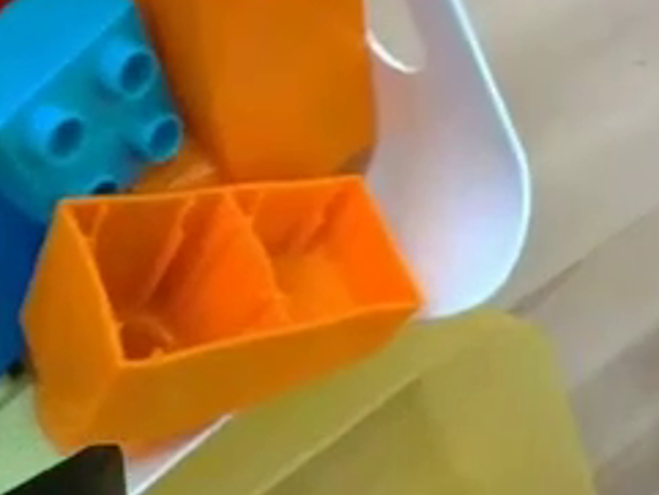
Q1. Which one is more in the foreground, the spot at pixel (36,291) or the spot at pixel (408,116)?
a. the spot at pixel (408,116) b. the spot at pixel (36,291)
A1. b.

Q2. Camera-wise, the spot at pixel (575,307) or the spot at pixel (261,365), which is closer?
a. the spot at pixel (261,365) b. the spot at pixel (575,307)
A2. a.

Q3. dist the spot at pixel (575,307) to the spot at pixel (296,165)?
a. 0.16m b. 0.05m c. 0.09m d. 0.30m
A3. a.

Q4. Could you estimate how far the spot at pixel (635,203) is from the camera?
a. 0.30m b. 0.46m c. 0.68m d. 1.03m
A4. a.

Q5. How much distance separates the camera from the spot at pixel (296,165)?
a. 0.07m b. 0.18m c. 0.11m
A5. b.

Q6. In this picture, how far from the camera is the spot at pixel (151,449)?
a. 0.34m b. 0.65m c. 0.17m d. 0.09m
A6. c.

